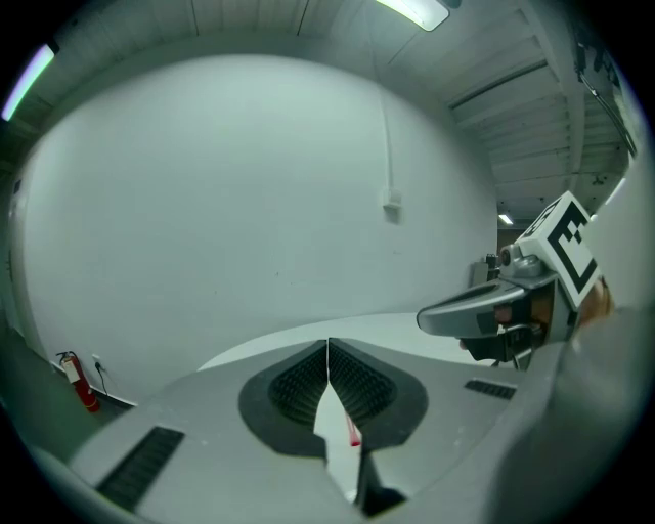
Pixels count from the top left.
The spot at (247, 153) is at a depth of 49.2 centimeters.
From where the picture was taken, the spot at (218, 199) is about 48.3 centimeters away.
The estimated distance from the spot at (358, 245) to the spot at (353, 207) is 17.2 centimeters.
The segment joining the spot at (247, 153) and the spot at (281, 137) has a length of 15.8 centimeters.
